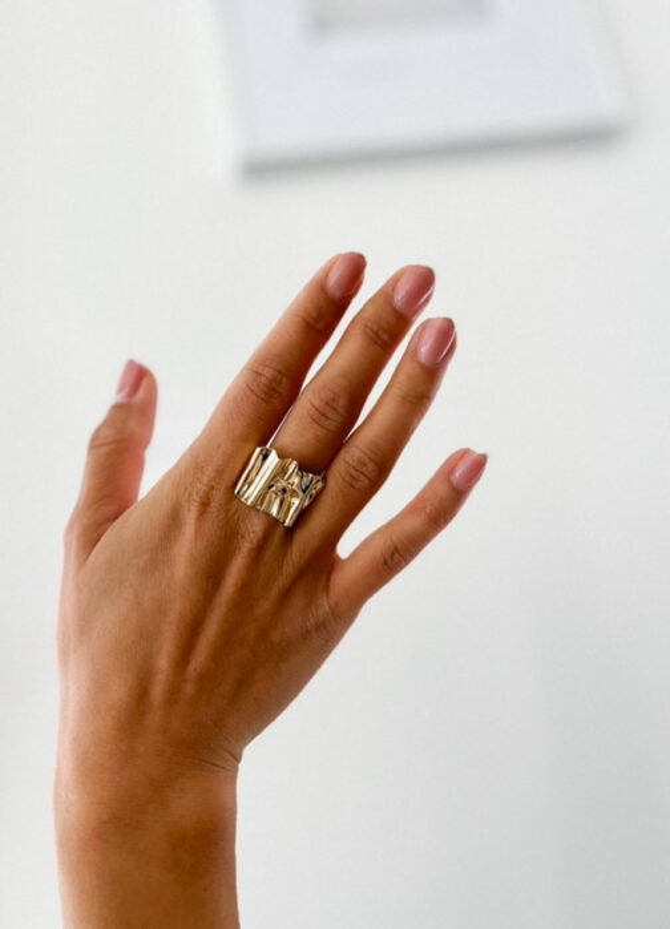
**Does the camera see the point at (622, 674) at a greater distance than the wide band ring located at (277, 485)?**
yep

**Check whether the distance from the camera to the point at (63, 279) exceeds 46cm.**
yep

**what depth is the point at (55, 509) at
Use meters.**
0.62

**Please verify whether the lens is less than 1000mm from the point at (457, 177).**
yep

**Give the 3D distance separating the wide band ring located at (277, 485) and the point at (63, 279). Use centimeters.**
22

